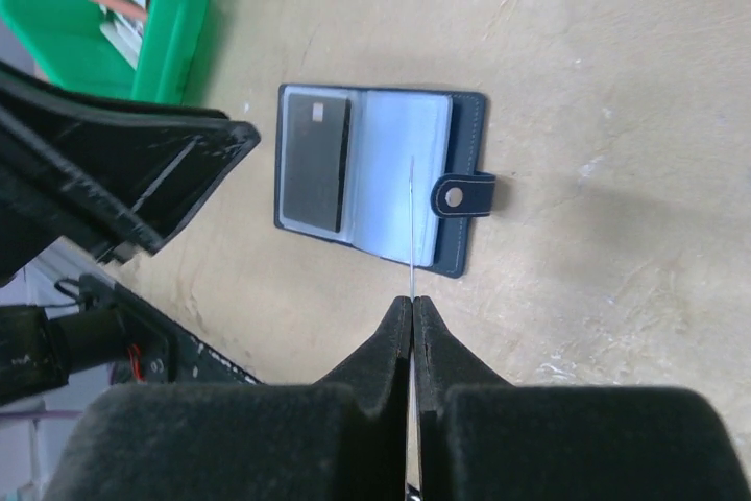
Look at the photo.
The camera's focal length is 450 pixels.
<question>I'm curious, which is larger in real life, the card holder seen at (410, 129) or the grey credit card?</question>
<answer>The card holder</answer>
<question>For the card holder seen at (410, 129) to reach the location of the grey credit card seen at (318, 115), what distances along the camera's left/right, up/down and forward/back are needed? A rough figure will do.</question>
<answer>Left: 6 cm / up: 2 cm / forward: 4 cm</answer>
